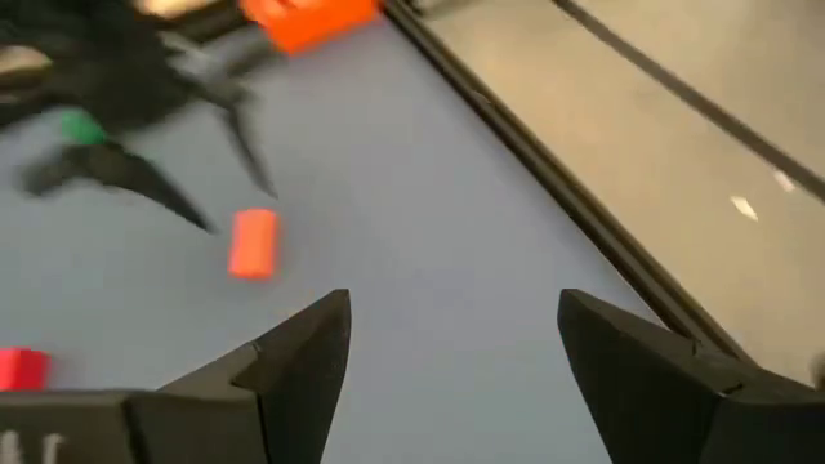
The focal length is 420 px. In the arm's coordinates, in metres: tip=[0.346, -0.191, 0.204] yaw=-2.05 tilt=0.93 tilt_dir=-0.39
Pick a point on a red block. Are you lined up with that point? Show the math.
Red block: at (23, 362)
Going straight down, the gripper lands at: (466, 422)
Gap right in the picture ~ -0.331 m
Gap up in the picture ~ 0.042 m
Picture right, in the arm's axes = (cos(yaw), sin(yaw)) = (cos(-2.05), sin(-2.05)) = (-0.461, -0.887)
Picture up, in the arm's axes = (-sin(yaw), cos(yaw)) = (0.887, -0.461)
Move = gap right * picture right + gap up * picture up = -0.331 * (-0.461, -0.887) + 0.042 * (0.887, -0.461) = (0.190, 0.274) m
Target = tip + move = (0.346, -0.191) + (0.190, 0.274) = (0.536, 0.083) m
Length of the move = sqrt(0.190**2 + 0.274**2) = 0.333 m
Lined up (within 0.02 m)? 0.333 >= 0.02, so no
